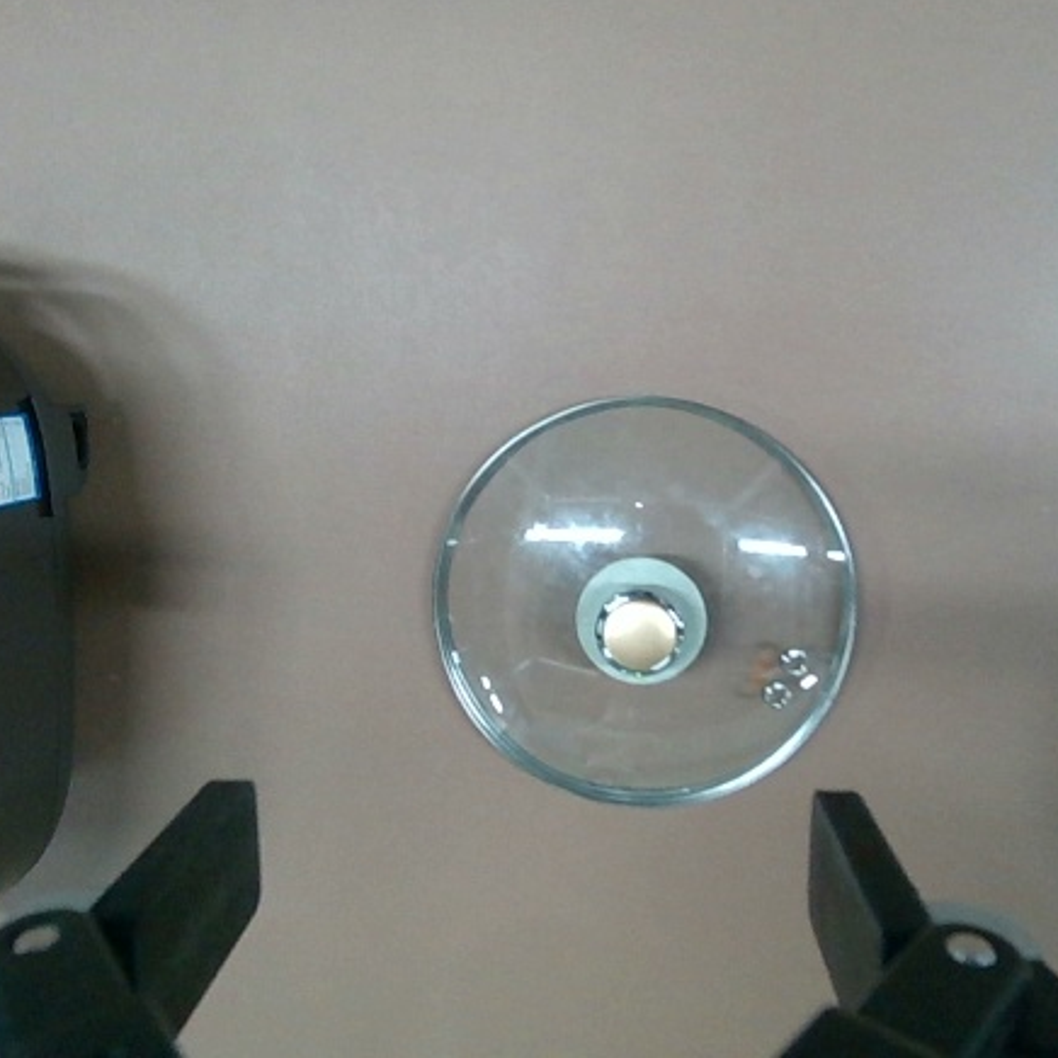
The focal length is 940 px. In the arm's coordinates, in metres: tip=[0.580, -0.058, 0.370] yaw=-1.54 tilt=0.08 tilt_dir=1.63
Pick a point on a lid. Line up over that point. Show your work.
Lid: at (649, 573)
Going straight down, the gripper lands at: (633, 534)
Offset right in the picture ~ 0.009 m
Offset up in the picture ~ -0.017 m
Picture right, in the arm's axes = (cos(yaw), sin(yaw)) = (cos(-1.54), sin(-1.54)) = (0.031, -1.000)
Picture up, in the arm's axes = (-sin(yaw), cos(yaw)) = (1.000, 0.031)
Move = offset right * picture right + offset up * picture up = 0.009 * (0.031, -1.000) + (-0.017) * (1.000, 0.031) = (-0.017, -0.010) m
Target = tip + move = (0.580, -0.058) + (-0.017, -0.010) = (0.563, -0.068) m
Length of the move = sqrt((-0.017)**2 + (-0.010)**2) = 0.01972 m
Already lined up (within 0.02 m)? 0.01972 < 0.02, so yes
